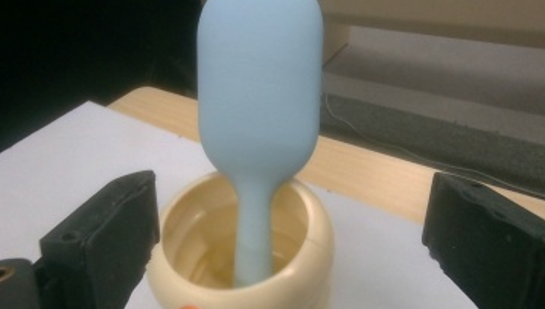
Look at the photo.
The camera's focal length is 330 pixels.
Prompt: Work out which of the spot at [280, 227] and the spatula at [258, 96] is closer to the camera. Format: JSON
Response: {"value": "spatula at [258, 96]"}

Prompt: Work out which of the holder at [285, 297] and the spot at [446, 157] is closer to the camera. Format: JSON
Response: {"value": "holder at [285, 297]"}

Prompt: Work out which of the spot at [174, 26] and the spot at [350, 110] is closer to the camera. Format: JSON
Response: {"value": "spot at [174, 26]"}

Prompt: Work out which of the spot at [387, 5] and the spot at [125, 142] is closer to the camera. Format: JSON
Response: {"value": "spot at [125, 142]"}

